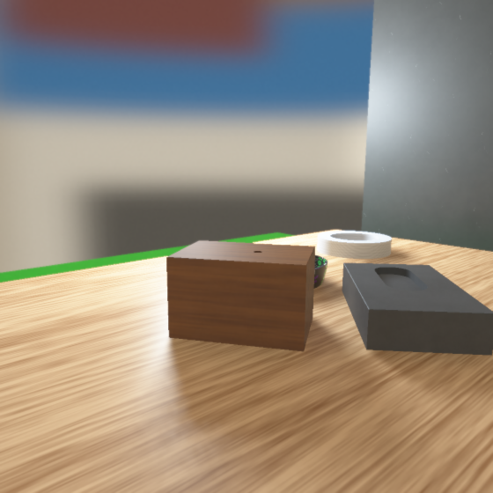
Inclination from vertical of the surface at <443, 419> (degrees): 90°
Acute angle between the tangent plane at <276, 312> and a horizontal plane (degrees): 90°
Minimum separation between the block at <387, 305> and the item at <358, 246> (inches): 7 inches
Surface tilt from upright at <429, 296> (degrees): 90°
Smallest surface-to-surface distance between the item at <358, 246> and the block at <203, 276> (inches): 11 inches
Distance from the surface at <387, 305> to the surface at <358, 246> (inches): 12 inches
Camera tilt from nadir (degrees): 79°
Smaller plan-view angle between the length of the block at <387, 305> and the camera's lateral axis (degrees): 85°
